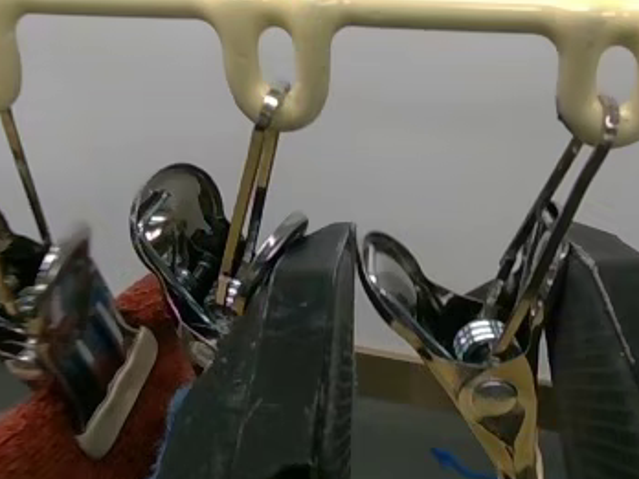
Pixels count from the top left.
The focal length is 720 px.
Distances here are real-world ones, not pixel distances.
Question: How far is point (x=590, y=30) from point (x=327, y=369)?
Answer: It's about 2 inches.

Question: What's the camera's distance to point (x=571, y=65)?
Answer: 3 inches, roughly.

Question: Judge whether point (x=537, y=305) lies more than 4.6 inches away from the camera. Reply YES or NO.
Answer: NO

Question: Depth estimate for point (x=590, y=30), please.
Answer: About 3 inches from the camera.

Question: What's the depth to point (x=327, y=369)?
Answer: Point (x=327, y=369) sits about 3 inches away.

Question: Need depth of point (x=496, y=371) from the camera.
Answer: I'd estimate 4 inches.

